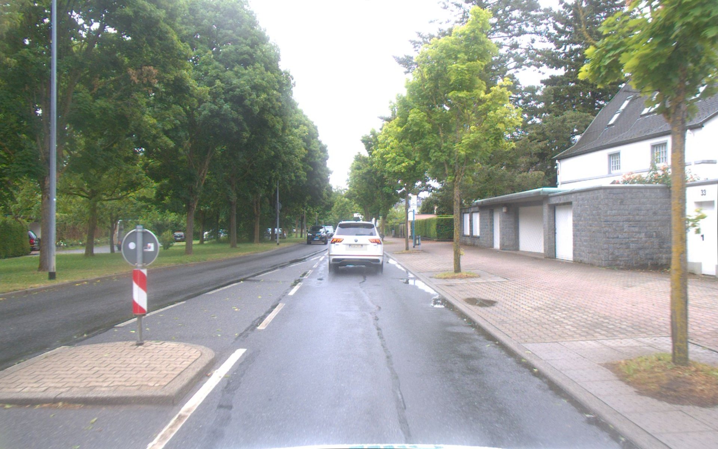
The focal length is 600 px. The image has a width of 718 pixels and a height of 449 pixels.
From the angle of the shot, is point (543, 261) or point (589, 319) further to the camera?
point (543, 261)

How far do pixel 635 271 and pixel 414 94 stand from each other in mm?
8334

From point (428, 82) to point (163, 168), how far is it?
17.6 m

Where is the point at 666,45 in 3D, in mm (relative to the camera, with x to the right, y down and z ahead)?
(2526, -1403, 5061)

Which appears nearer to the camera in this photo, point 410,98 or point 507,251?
point 410,98

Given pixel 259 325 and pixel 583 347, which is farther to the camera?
pixel 259 325

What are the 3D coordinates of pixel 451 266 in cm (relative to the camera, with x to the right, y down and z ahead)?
(307, 155, 2154)

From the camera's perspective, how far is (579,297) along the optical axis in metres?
11.9

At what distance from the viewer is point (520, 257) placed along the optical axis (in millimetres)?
23844

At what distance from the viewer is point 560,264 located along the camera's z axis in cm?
1978

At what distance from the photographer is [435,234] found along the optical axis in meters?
54.5

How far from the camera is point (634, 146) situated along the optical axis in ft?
101

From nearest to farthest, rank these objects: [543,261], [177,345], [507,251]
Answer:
[177,345], [543,261], [507,251]

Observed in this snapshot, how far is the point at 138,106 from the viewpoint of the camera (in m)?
21.2

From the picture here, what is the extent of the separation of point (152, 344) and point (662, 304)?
8.30 metres

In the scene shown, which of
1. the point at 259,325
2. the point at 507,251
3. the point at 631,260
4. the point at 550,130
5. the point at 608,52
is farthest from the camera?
the point at 550,130

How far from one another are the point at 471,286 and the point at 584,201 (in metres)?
7.09

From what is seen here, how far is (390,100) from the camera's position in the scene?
755 inches

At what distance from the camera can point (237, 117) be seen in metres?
26.3

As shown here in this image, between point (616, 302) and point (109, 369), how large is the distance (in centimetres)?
852

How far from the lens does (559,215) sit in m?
23.3

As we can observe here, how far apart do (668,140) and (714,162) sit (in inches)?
106

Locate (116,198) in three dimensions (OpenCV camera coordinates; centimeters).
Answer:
(-1364, -116, 3313)
